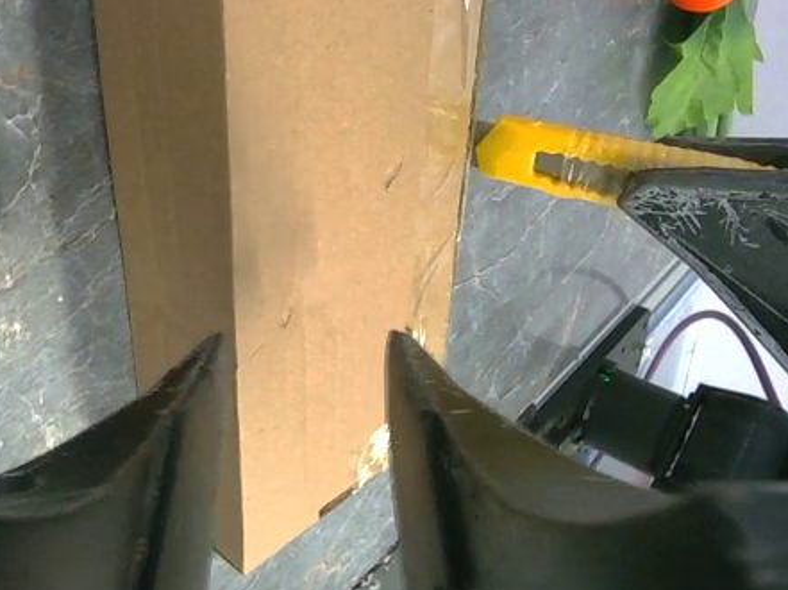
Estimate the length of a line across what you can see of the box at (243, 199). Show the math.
Real size: about 10.2 cm
Opposite edges: (115, 186), (458, 222)
Size in pixels = sqrt((458 - 115)^2 + (222 - 186)^2) = 345 px
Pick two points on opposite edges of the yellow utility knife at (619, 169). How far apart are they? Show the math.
Real size: about 1.9 cm
Opposite edges: (613, 205), (625, 138)
Size in pixels = sqrt((625 - 613)^2 + (205 - 138)^2) = 68 px
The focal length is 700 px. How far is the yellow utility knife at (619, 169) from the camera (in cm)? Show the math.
Distance from the camera = focal length * real size / size in pixels = 700 * 1.9 / 68 = 19.6 cm
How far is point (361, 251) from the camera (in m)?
0.187
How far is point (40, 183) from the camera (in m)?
0.170
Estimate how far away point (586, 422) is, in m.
0.507
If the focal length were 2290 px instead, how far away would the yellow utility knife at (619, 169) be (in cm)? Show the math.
Distance from the camera = focal length * real size / size in pixels = 2290 * 1.9 / 68 = 64.0 cm
